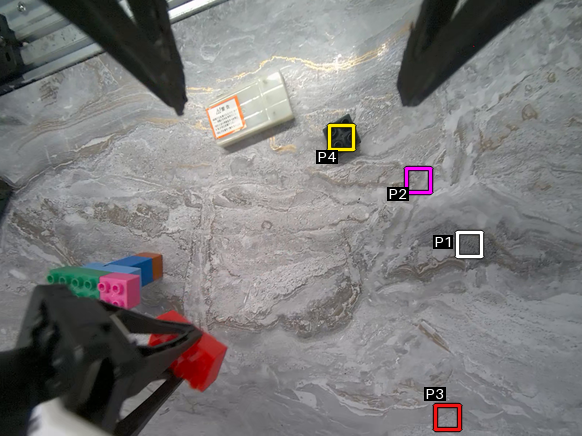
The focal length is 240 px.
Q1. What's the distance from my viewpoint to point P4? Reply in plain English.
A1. That's 26.8 centimeters.

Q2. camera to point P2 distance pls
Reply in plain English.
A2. The camera is 27.7 centimeters from point P2.

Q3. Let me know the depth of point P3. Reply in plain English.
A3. Maybe 29.9 centimeters.

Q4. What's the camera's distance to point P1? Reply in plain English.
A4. The depth is 27.5 centimeters.

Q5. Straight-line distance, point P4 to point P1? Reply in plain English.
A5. Just about 18.3 centimeters.

